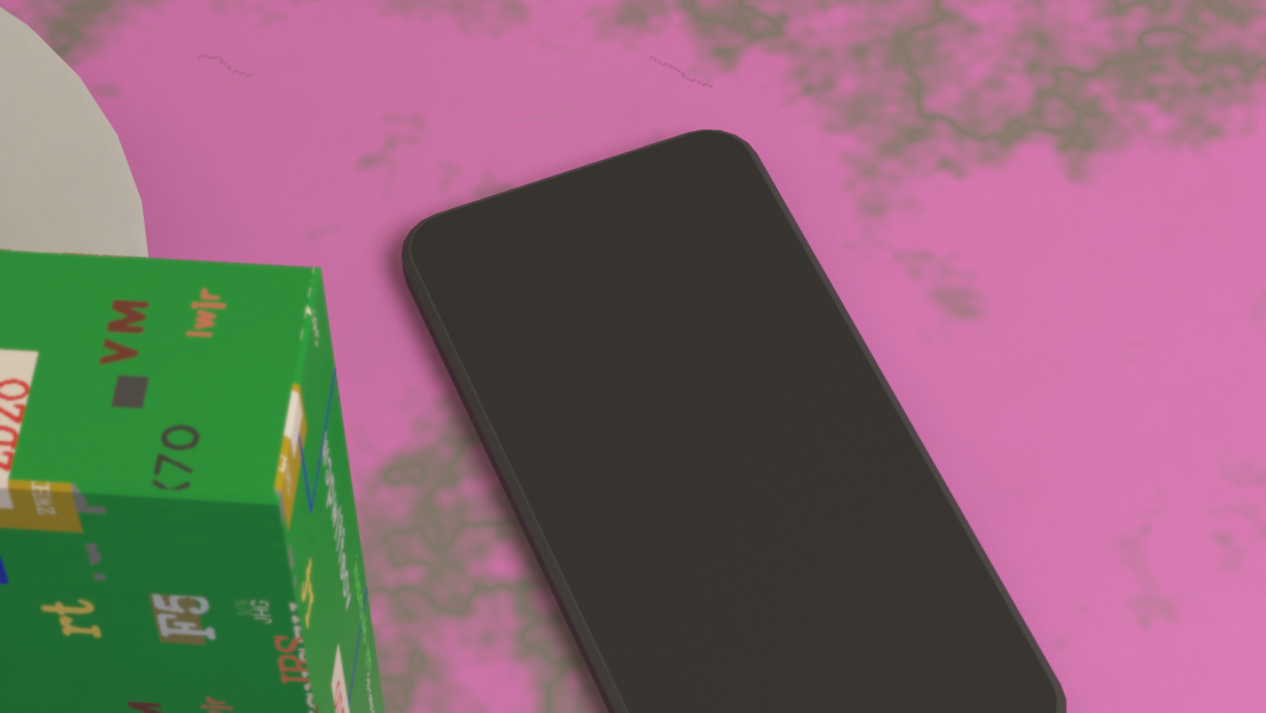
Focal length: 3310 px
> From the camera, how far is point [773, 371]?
63.7 centimeters.
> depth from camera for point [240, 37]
70.2 centimeters.
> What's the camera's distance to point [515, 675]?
60.6 centimeters.
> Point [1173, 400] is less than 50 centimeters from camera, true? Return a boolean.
False
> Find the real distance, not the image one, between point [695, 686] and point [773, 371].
7.2 centimeters.
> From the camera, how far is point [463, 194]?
67.5 centimeters.
